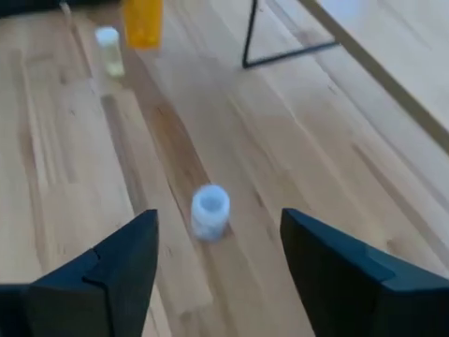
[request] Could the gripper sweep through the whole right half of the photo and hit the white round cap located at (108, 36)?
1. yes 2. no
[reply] 2
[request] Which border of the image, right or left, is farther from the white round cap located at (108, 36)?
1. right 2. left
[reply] 1
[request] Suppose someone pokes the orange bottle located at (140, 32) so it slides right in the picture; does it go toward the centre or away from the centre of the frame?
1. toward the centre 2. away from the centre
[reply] 1
